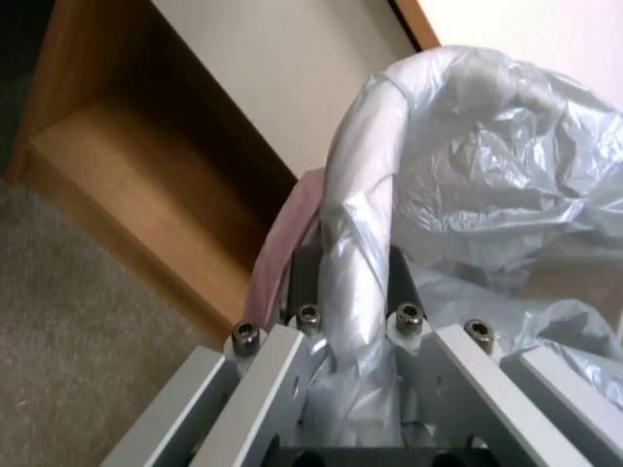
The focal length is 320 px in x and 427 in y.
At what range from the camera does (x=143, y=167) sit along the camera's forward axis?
45.3 centimetres

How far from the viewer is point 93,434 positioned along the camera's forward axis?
34.2 cm

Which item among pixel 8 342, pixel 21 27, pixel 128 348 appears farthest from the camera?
pixel 21 27

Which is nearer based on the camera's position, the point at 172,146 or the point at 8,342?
the point at 8,342

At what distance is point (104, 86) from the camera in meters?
0.443

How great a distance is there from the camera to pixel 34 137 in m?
0.358

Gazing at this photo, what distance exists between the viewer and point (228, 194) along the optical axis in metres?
0.564

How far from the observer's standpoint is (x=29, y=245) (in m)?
0.368

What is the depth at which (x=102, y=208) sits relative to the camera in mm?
388

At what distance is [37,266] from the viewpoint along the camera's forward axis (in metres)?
0.366

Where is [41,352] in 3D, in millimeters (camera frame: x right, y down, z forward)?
(-294, 98, 337)

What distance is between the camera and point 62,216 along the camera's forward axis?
40.5 centimetres

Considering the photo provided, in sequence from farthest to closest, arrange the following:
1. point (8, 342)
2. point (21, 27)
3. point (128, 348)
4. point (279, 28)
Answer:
point (21, 27)
point (128, 348)
point (8, 342)
point (279, 28)

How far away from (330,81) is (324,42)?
25mm

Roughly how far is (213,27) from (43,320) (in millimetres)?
309

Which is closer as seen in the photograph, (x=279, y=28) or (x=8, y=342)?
(x=279, y=28)

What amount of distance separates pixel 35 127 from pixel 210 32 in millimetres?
240

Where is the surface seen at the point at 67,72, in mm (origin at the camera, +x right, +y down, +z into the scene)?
(-269, -131, 342)

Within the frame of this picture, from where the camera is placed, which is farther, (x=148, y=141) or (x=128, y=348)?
(x=148, y=141)

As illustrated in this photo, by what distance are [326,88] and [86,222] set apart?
34.0 cm

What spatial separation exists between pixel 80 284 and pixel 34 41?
0.298m

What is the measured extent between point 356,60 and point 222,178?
361mm

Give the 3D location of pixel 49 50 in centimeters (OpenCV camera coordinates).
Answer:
(-25.9, -13.4, 30.7)
